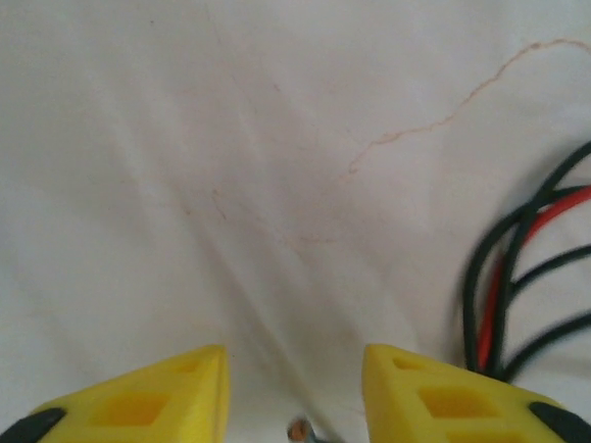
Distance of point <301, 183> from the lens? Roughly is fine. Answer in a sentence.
Relative to the camera, point <301, 183> sits at a depth of 10 cm.
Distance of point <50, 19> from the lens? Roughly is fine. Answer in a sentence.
Relative to the camera, point <50, 19> sits at a depth of 9 cm.
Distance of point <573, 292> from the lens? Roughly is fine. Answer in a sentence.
Relative to the camera, point <573, 292> sits at a depth of 12 cm.
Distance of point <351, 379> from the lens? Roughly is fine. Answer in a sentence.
Relative to the camera, point <351, 379> sits at a depth of 11 cm.
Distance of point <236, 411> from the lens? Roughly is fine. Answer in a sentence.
Relative to the camera, point <236, 411> sits at a depth of 10 cm.
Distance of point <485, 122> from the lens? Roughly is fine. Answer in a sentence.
Relative to the camera, point <485, 122> sits at a depth of 11 cm.
